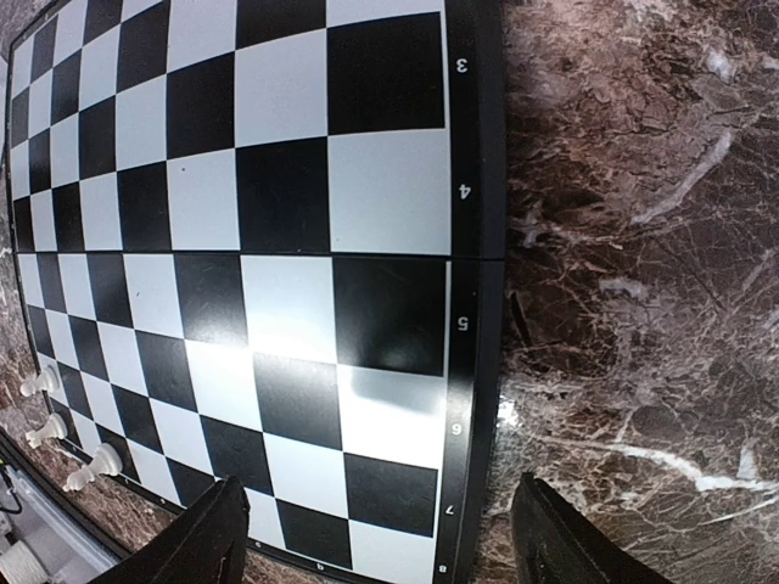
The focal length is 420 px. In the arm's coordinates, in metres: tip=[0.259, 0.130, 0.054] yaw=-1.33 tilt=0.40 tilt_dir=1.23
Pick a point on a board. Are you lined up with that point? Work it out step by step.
Board: at (258, 201)
Spot straight below the gripper: (411, 446)
Gap right in the picture ≈ -0.047 m
Gap up in the picture ≈ 0.072 m
Picture right, in the arm's axes = (cos(yaw), sin(yaw)) = (cos(-1.33), sin(-1.33)) = (0.238, -0.971)
Picture up, in the arm's axes = (-sin(yaw), cos(yaw)) = (0.971, 0.238)
Move = gap right × picture right + gap up × picture up = -0.047 × (0.238, -0.971) + 0.072 × (0.971, 0.238) = (0.059, 0.063) m
Target = tip + move = (0.259, 0.130) + (0.059, 0.063) = (0.318, 0.193) m
Distance to move = √(0.059² + 0.063²) = 0.086 m
Lined up (within 0.02 m)? 0.086 ≥ 0.02, so no
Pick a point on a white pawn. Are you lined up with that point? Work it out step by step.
White pawn: at (106, 462)
Spot straight below the gripper: (411, 446)
Gap right in the picture ≈ -0.165 m
Gap up in the picture ≈ -0.057 m
Picture right, in the arm's axes = (cos(yaw), sin(yaw)) = (cos(-1.33), sin(-1.33)) = (0.238, -0.971)
Picture up, in the arm's axes = (-sin(yaw), cos(yaw)) = (0.971, 0.238)
Move = gap right × picture right + gap up × picture up = -0.165 × (0.238, -0.971) + (-0.057) × (0.971, 0.238) = (-0.095, 0.147) m
Target = tip + move = (0.259, 0.130) + (-0.095, 0.147) = (0.164, 0.277) m
Distance to move = √((-0.095)² + 0.147²) = 0.175 m
Lined up (within 0.02 m)? 0.175 ≥ 0.02, so no
